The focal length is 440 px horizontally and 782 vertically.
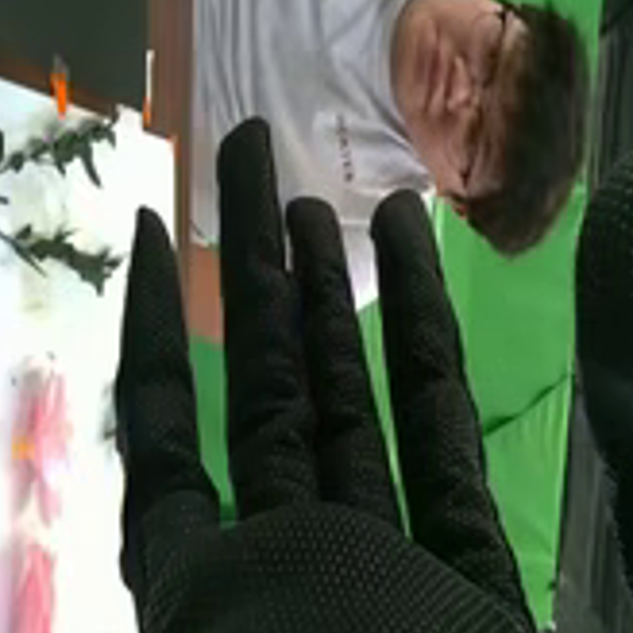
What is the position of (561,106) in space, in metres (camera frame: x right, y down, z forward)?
(0.300, -0.145, 0.521)

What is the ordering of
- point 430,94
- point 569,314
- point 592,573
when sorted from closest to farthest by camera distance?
1. point 430,94
2. point 569,314
3. point 592,573

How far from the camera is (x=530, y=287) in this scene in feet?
4.473

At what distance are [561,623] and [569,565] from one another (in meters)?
0.226

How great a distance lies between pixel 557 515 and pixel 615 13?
1.826 meters

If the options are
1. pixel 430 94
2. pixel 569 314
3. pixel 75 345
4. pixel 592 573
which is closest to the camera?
pixel 75 345

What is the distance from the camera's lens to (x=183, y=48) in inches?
17.74

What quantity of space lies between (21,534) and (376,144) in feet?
1.813

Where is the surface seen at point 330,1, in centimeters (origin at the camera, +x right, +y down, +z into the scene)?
(2.1, -26.8, 65.0)

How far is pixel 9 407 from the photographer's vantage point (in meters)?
0.220

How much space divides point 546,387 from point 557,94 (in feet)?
3.318

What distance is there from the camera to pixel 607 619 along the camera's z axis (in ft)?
7.305

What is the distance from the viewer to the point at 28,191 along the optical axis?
0.227 m

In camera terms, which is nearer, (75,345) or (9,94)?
(9,94)

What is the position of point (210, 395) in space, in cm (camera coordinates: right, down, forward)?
(-36.6, 15.3, 152.1)

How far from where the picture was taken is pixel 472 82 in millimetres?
562

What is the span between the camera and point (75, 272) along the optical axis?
10.69 inches

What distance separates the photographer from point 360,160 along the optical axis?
683 mm

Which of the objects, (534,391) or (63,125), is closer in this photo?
(63,125)

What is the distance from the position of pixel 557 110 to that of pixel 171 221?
457 mm

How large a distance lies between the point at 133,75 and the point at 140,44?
0.021 metres

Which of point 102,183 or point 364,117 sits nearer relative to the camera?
point 102,183

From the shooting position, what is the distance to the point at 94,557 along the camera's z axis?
31.0cm
